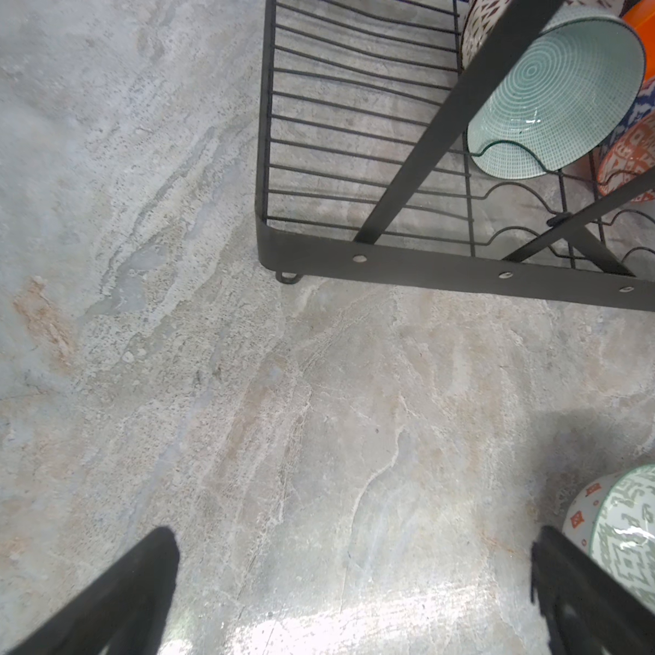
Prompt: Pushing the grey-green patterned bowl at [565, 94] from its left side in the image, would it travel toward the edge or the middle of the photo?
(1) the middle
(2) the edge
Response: (2) the edge

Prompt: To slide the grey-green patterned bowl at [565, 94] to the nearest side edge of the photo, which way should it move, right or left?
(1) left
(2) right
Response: (2) right

